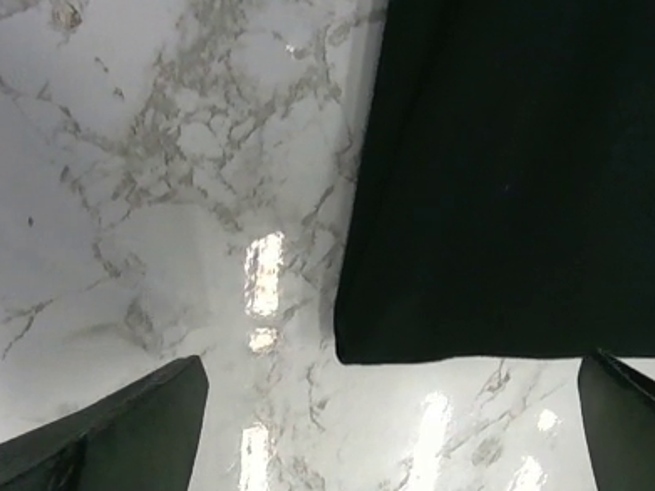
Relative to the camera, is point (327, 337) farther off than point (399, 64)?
Yes.
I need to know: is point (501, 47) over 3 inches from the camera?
Yes.
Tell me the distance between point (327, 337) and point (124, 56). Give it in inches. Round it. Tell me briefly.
Close to 3 inches.
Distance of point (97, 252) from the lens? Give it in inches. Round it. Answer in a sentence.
The depth is 6 inches.
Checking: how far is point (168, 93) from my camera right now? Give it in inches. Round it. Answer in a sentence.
It's about 5 inches away.
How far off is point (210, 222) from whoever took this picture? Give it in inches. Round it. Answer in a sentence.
It's roughly 6 inches from the lens.
